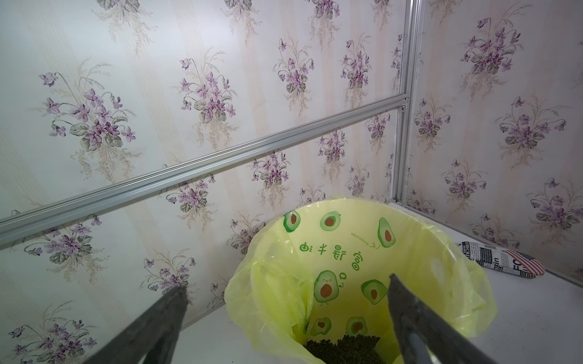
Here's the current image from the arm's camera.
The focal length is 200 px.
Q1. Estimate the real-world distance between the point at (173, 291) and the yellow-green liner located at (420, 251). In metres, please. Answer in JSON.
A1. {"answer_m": 0.329}

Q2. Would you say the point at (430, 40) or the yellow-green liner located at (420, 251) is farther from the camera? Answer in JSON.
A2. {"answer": "point at (430, 40)"}

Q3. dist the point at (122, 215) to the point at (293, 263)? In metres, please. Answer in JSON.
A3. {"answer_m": 0.358}

